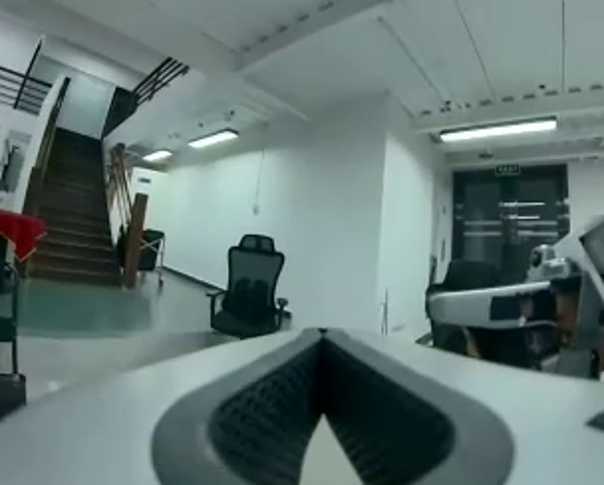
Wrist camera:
The estimated depth of the spot at (394, 195) from the camera is 3.02 metres.
The estimated depth of the spot at (450, 56) from the camera is 2.07 metres.
The estimated depth of the spot at (459, 52) from the camera is 2.00 metres.
The estimated depth of the spot at (453, 193) from the camera is 4.80 metres.
The estimated depth of the spot at (128, 241) from the camera is 3.84 metres.
The estimated depth of the spot at (503, 342) from the camera is 0.23 metres.
From the look of it, the spot at (213, 209) is 4.81 metres from the camera.
